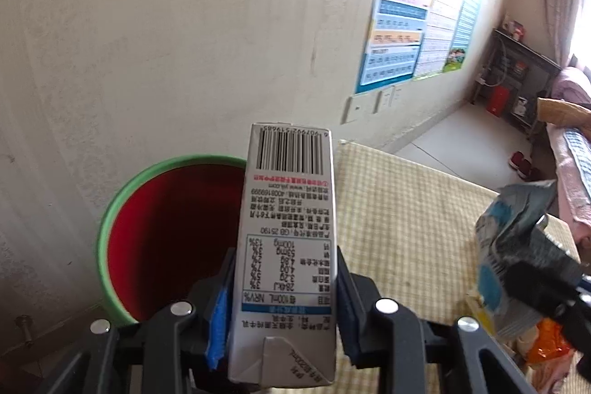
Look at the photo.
1. in this photo, which way does the bin at (160, 236) have to slide to end up at the milk carton at (287, 245): right or left?
right
2. camera-relative depth of the milk carton at (287, 245) versus the bin at (160, 236): farther or closer?
closer
3. Does the milk carton at (287, 245) have a width larger than 0.8 inches?
yes
